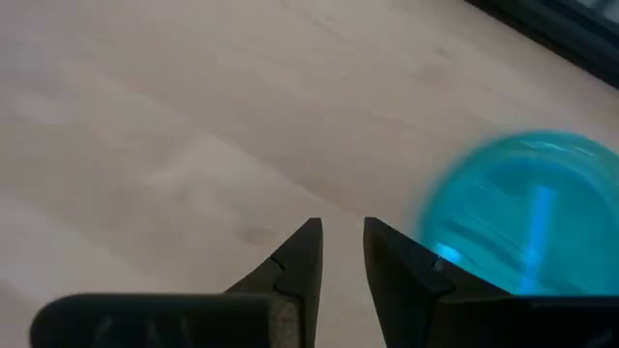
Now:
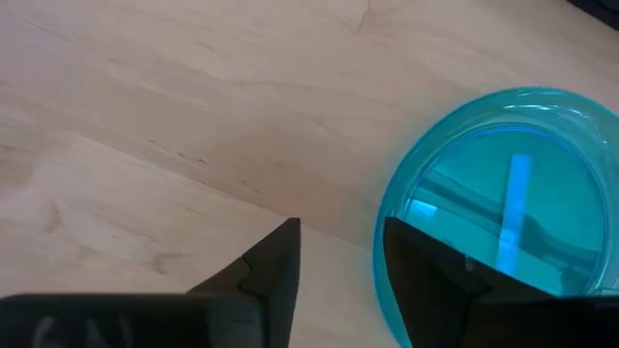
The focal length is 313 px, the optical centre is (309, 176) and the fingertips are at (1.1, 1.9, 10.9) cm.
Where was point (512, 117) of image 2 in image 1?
[532, 154]
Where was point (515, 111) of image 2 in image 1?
[535, 149]
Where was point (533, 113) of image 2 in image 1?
[550, 152]
